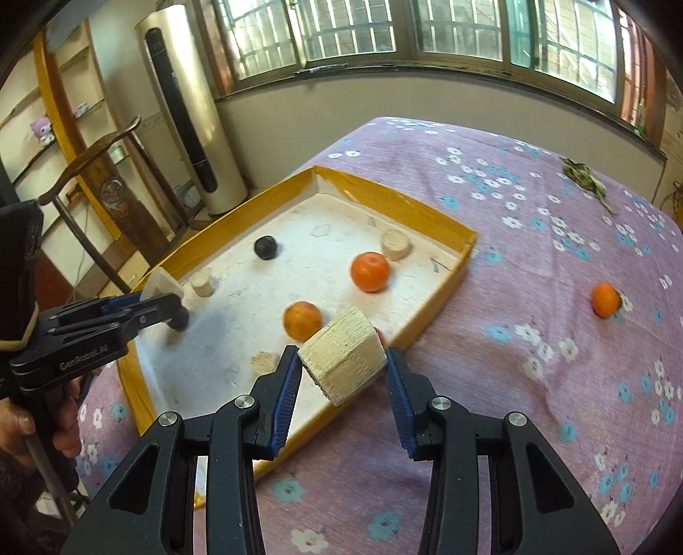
is pixel (x=121, y=226) closer than 36 cm to the camera
True or false?
False
How far away from the viewer does pixel (x=256, y=234) sit?
Looks like 30.9 cm.
Does pixel (x=506, y=162) sit beyond the 17 cm mark from the camera? True or false?
True
I want to know how far pixel (x=510, y=241) is from the camera.
About 24.8 cm from the camera.
